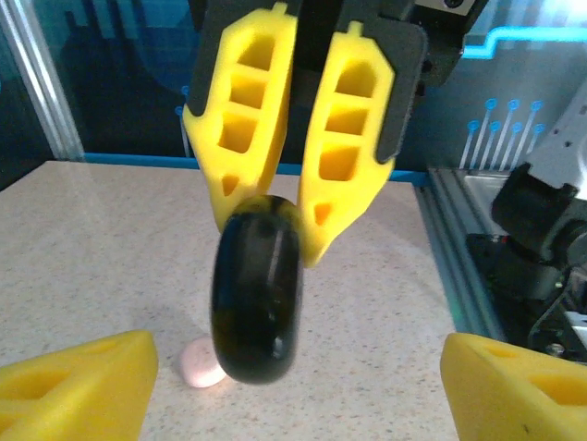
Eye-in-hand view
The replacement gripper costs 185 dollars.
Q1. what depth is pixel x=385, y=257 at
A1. around 474 mm

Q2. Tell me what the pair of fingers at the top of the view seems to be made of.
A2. They seem to be made of molded plastic or a rubbery material.

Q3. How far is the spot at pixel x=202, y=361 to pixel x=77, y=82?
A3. around 616 mm

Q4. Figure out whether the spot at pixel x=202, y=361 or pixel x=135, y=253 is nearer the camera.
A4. the spot at pixel x=202, y=361

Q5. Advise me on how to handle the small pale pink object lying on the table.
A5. Pick it up gently.

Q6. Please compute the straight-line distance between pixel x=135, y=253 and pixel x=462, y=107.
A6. around 570 mm

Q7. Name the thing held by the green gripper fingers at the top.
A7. The fingers are yellow; they hold a shiny, dark, elongated object.

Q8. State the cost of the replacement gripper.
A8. 185 dollars

